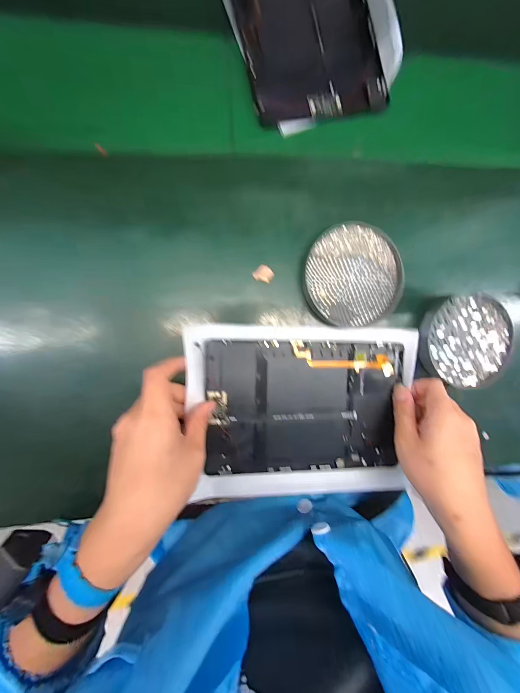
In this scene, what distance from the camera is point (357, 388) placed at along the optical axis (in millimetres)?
338

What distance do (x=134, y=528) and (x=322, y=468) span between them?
21.2 cm

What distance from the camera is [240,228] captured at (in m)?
0.309

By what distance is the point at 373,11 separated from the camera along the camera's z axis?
0.319 metres

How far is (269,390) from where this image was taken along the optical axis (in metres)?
0.326

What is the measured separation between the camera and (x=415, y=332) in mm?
336

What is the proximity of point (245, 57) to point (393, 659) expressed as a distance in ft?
1.870

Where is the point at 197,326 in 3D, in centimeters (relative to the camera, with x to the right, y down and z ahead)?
(-6.7, -2.1, 29.8)

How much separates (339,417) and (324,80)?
0.391 meters

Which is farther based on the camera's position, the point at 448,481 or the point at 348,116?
the point at 348,116

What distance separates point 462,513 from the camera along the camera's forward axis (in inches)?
10.14

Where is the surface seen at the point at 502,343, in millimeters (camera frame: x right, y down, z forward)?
(303, -4, 347)

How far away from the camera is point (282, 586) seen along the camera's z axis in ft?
1.003

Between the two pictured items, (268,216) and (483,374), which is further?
(483,374)

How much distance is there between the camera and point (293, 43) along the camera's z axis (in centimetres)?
31.4

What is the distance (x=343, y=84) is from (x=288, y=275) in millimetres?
226

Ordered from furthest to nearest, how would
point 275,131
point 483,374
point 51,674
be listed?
point 483,374, point 275,131, point 51,674

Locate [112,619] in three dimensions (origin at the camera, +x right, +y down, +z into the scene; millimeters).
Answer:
(-178, 331, 336)

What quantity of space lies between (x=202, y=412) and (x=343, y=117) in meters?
0.375

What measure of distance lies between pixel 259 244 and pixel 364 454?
281 millimetres

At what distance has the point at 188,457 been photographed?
245 millimetres

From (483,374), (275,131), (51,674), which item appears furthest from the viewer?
(483,374)

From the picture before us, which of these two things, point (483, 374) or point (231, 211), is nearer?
point (231, 211)
